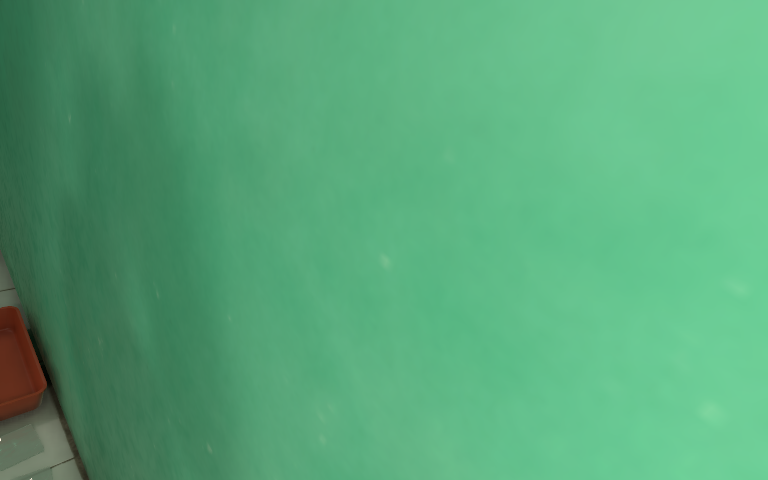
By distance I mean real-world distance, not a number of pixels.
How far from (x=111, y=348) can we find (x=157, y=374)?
18.5cm

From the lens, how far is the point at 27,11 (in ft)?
2.27

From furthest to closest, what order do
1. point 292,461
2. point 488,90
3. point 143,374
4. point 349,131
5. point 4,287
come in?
1. point 4,287
2. point 143,374
3. point 292,461
4. point 349,131
5. point 488,90

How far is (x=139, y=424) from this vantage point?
0.63 meters

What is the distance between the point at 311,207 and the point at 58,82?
0.57 metres

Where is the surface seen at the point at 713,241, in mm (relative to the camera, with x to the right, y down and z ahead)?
(100, 0, 140)

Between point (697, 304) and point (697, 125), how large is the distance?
55mm

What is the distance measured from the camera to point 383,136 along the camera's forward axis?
228mm

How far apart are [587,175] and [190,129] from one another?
319mm

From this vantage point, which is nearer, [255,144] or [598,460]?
[598,460]

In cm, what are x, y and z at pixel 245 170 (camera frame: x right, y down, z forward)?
(-9.7, -4.9, 32.6)

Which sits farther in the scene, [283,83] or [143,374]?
[143,374]

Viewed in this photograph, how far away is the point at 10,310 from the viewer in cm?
120.0

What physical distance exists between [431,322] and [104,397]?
747mm

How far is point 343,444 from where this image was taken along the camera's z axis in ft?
0.97

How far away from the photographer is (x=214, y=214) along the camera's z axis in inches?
14.60

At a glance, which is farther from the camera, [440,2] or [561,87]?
[440,2]

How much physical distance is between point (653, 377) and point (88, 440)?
1079 mm

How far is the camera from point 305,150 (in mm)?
274

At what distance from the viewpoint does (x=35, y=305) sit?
111.8 cm

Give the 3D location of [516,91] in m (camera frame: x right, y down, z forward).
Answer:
(0.050, -0.056, 0.176)

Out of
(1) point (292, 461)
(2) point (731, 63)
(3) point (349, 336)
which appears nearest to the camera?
(2) point (731, 63)

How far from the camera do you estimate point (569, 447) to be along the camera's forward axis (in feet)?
0.61
